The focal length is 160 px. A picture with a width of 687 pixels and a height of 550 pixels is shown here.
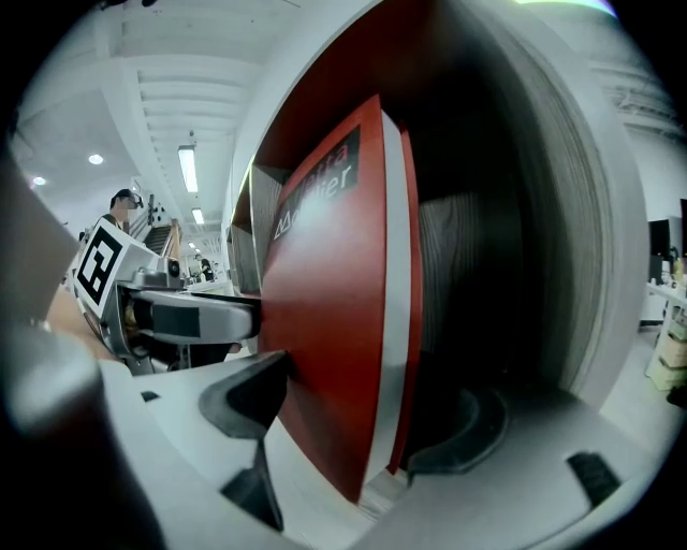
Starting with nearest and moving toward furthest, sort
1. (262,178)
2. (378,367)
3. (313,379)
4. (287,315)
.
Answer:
1. (378,367)
2. (313,379)
3. (287,315)
4. (262,178)

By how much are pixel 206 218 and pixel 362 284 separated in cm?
525.0

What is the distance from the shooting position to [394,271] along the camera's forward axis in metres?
0.070

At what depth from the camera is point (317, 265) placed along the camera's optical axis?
0.105 metres

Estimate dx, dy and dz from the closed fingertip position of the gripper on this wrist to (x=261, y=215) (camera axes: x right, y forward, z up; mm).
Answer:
(-102, 84, 132)

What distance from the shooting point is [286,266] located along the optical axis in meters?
0.134

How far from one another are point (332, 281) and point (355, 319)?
0.092 feet

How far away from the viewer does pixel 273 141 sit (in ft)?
0.459

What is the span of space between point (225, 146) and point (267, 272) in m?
2.784

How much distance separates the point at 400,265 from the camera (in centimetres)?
7.2

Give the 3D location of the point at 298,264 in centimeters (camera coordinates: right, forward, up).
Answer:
(-3.5, 12.0, 0.8)

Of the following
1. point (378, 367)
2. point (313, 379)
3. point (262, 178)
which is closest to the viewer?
point (378, 367)

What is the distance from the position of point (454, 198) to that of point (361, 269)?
0.139m

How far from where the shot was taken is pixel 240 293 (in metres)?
0.433

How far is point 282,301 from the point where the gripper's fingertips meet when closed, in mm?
61

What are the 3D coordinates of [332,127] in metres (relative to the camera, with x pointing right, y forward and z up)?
(-0.013, 0.131, 0.151)

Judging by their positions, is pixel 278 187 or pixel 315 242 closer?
pixel 315 242

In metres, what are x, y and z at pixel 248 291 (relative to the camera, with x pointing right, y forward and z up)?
(-0.293, 0.448, -0.048)

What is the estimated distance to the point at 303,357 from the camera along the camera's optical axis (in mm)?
105

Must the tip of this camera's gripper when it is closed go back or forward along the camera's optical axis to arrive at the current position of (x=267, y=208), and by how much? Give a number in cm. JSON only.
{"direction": "forward", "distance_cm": 8.8}

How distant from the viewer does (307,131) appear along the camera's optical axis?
0.438ft

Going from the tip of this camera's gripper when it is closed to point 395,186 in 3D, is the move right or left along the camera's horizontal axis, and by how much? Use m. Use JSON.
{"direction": "right", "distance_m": 0.033}

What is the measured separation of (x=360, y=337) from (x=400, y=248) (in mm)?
46

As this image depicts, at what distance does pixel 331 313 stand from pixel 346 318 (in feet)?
0.043

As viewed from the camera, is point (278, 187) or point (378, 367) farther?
point (278, 187)

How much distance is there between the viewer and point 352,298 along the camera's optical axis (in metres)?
0.080

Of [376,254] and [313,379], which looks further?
[313,379]
